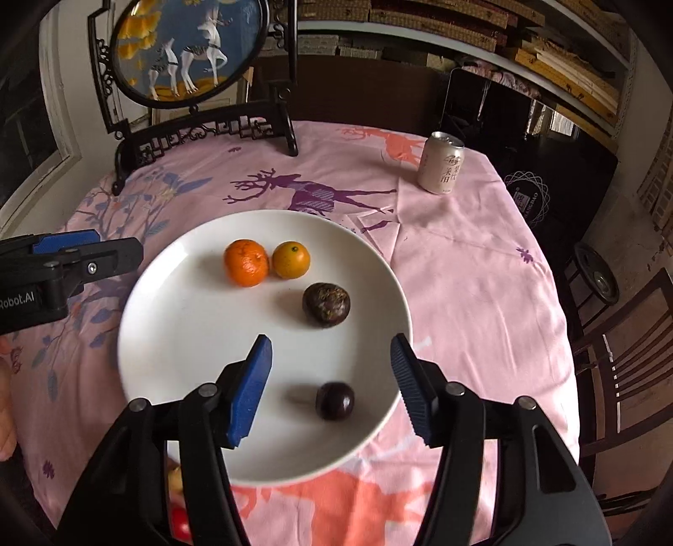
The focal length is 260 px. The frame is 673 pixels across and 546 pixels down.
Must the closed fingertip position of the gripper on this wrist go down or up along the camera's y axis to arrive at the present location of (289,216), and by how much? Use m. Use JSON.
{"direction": "up", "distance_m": 0.097}

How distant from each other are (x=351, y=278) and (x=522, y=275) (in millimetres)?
225

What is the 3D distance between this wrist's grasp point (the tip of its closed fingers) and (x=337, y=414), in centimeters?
6.4

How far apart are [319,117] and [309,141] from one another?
651mm

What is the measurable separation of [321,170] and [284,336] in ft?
0.930

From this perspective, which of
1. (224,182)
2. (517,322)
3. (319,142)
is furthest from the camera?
(319,142)

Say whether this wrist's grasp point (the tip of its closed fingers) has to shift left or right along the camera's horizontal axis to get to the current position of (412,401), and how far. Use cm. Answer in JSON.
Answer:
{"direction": "right", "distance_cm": 2.8}

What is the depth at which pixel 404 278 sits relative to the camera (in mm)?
262

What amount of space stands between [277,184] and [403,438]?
1.143 ft

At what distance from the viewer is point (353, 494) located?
0.138 metres

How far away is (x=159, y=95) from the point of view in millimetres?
310

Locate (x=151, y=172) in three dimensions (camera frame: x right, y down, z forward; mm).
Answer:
(-363, -204, 394)

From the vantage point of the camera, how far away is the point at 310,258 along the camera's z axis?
0.790 ft

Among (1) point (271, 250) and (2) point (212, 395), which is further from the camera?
(1) point (271, 250)

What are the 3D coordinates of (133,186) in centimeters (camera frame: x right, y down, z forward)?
(-39.0, -17.2, 37.3)

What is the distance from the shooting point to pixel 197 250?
247mm

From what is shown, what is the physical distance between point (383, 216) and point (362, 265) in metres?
0.108

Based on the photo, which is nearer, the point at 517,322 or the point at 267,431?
the point at 267,431

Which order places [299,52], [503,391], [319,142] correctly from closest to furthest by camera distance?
[503,391] < [319,142] < [299,52]

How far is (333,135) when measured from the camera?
0.492m

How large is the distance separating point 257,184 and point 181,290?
0.653 feet

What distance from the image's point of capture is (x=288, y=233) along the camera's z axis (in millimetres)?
268

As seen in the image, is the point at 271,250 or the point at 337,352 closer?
the point at 337,352

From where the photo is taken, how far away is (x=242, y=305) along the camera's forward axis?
0.750 feet

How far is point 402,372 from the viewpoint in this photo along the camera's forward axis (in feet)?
0.324

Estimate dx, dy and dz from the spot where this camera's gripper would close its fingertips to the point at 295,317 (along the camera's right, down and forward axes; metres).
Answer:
(-0.034, 0.001, 0.095)

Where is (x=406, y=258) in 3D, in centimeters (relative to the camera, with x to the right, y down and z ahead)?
(8.1, -1.7, 27.8)
